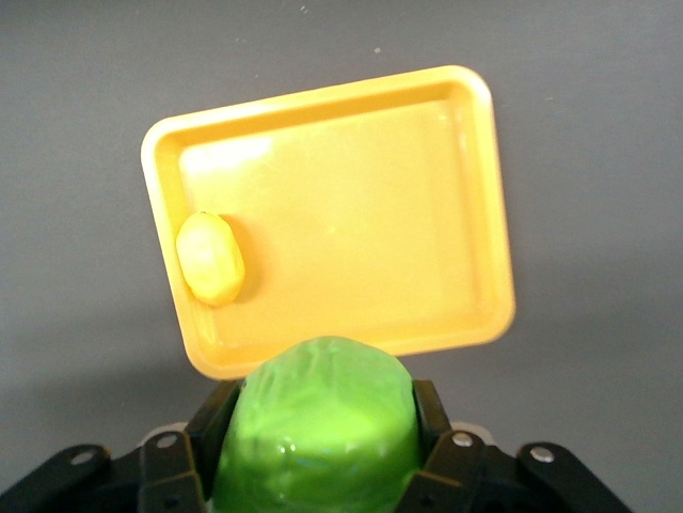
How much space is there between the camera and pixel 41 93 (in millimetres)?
409

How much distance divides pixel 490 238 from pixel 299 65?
24.8cm

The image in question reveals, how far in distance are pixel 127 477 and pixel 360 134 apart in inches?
14.05

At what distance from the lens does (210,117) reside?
382 millimetres

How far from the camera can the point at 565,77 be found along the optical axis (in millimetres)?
395

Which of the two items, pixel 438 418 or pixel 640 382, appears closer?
pixel 438 418

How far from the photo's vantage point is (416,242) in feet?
1.376

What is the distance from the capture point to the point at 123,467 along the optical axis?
109 mm

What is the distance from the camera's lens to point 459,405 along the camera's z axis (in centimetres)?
44.8

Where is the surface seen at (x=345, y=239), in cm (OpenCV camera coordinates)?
(0.1, -1.8, 42.1)

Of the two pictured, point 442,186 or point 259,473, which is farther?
point 442,186

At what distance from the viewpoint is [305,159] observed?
41.1 centimetres

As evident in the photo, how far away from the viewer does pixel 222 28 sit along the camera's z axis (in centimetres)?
39.6

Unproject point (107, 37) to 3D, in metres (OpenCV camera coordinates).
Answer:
(-0.232, -0.215, 0.400)

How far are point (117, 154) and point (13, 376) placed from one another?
0.909 ft

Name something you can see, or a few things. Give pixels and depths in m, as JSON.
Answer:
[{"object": "apple", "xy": [320, 426], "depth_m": 0.104}]

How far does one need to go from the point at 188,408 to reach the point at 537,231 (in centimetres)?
41.8

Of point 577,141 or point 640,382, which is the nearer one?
point 577,141
